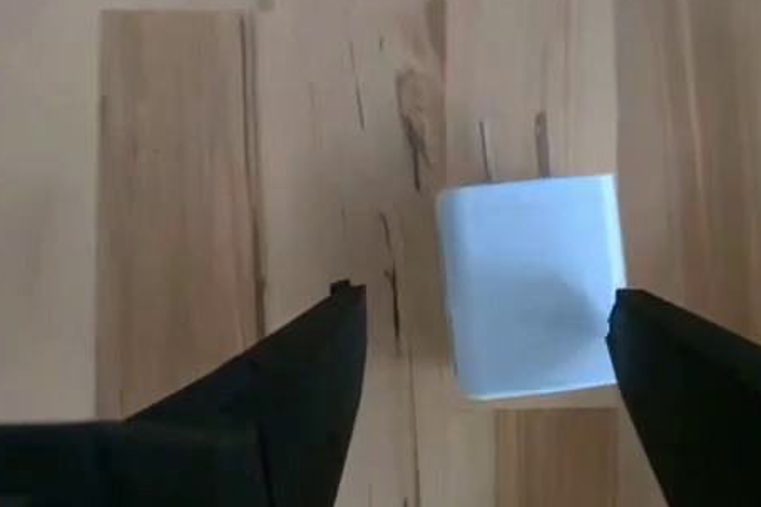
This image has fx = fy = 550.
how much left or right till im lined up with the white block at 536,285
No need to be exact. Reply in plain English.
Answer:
Should be 8 mm right.
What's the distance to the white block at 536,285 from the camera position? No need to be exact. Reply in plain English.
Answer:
108 mm or so.
